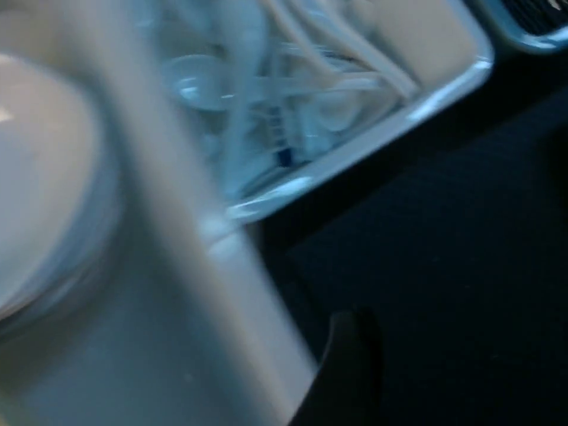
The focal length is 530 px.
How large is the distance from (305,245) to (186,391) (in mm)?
133

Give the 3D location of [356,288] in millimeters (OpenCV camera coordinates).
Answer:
(54, 56, 397)

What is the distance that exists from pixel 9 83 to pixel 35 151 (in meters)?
0.038

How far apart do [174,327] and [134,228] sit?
3.01 inches

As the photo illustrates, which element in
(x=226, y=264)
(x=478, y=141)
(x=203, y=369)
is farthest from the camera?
(x=478, y=141)

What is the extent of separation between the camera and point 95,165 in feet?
0.852

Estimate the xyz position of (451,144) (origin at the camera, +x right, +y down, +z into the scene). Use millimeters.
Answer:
(141, -58, 449)

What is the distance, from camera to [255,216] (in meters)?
0.314

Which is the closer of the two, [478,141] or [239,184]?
[239,184]

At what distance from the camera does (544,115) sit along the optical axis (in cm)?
47.1

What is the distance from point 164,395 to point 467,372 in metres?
0.216

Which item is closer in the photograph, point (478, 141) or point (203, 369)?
point (203, 369)

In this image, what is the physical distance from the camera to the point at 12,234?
0.253 m

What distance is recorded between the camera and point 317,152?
0.396 meters

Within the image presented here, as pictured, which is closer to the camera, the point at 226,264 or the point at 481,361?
the point at 226,264

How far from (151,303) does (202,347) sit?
47mm

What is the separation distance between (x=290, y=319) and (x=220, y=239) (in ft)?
0.433

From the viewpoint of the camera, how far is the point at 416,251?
41.3cm

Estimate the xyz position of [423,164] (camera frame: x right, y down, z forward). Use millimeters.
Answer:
(116, -40, 439)

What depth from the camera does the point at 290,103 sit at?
1.313 ft

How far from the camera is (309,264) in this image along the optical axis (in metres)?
0.398

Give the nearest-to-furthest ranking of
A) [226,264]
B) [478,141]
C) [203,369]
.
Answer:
[226,264], [203,369], [478,141]

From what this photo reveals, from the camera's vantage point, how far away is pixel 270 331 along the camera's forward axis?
23.9cm
